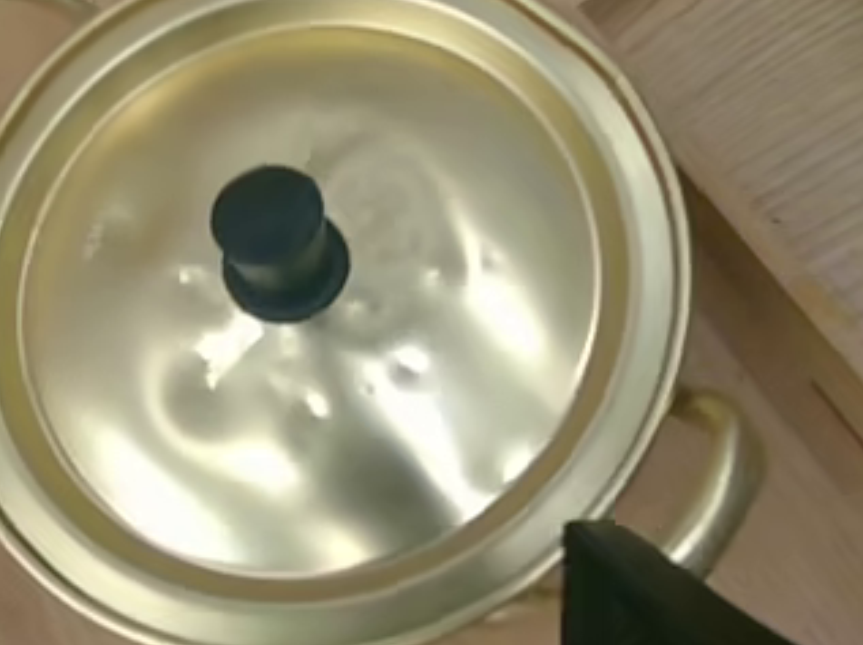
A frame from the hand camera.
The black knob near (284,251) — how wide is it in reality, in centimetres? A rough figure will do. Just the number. 2
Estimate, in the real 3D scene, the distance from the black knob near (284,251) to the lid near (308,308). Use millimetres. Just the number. 21
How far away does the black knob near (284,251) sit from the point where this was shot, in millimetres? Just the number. 208
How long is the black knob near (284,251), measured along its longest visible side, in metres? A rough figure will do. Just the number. 0.03
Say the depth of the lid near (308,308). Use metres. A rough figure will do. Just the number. 0.23
